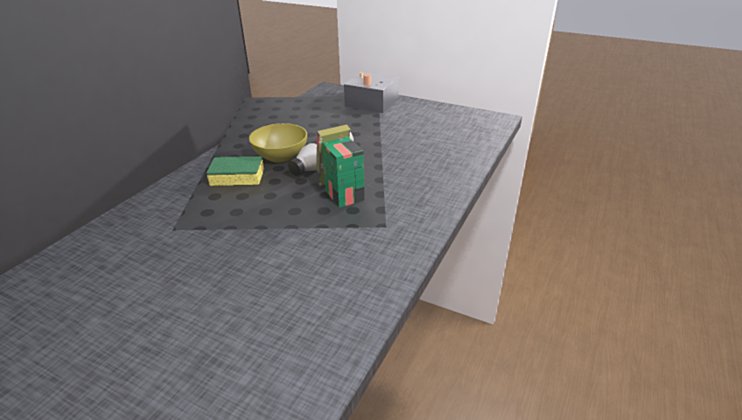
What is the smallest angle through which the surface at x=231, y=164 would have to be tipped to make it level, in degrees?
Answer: 0
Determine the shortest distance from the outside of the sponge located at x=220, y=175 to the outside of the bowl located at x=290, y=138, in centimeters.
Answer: 0.7
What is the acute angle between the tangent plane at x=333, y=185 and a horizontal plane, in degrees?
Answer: 90
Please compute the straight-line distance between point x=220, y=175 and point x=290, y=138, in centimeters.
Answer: 18.6
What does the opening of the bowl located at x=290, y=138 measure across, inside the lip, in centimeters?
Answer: 10.8
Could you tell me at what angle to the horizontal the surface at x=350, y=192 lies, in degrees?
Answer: 90
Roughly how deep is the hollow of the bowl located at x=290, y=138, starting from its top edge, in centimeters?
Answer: 4.1
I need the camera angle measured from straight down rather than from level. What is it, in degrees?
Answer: 55
